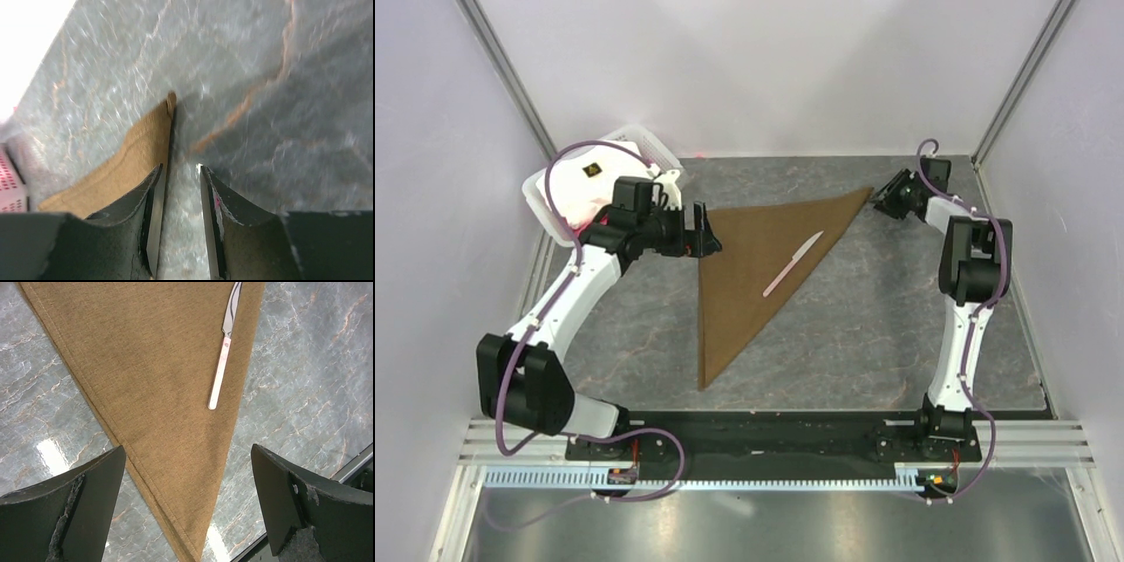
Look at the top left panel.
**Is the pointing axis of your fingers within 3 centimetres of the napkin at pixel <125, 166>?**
no

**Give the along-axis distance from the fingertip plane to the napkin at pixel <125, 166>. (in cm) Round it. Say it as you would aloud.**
three centimetres

